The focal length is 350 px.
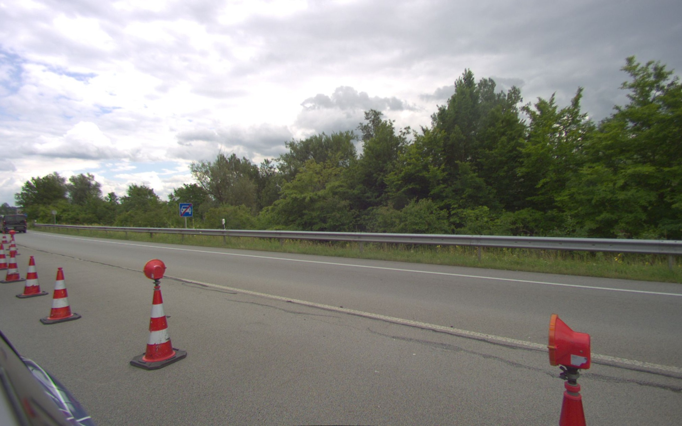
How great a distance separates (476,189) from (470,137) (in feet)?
11.5

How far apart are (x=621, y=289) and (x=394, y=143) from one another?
1432 cm

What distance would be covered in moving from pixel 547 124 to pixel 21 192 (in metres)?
88.4

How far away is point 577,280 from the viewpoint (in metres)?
7.21

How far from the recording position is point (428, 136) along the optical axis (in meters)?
17.1

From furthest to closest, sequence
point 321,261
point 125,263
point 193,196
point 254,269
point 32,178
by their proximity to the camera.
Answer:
point 32,178 > point 193,196 > point 125,263 > point 321,261 > point 254,269

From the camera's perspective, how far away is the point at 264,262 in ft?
36.8

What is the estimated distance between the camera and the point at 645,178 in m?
13.3

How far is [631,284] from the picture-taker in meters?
6.82

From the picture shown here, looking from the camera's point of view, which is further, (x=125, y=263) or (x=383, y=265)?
(x=125, y=263)

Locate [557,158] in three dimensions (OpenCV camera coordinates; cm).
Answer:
(988, -233, 1577)

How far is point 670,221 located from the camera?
36.9 feet

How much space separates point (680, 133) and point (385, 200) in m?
11.7

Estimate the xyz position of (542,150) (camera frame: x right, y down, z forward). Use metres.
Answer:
(8.11, -2.34, 13.92)

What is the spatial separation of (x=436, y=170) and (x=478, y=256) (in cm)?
555

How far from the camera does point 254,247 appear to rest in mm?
15018

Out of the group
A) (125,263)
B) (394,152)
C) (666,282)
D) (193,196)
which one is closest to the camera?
(666,282)

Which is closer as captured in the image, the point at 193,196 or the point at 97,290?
the point at 97,290

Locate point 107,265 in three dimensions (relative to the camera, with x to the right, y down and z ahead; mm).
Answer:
(-7293, 1670, 11342)

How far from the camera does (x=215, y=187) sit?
48.6 metres

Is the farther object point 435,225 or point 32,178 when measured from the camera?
point 32,178

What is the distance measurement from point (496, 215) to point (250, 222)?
13.9 meters

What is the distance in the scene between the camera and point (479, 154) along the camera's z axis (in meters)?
17.4
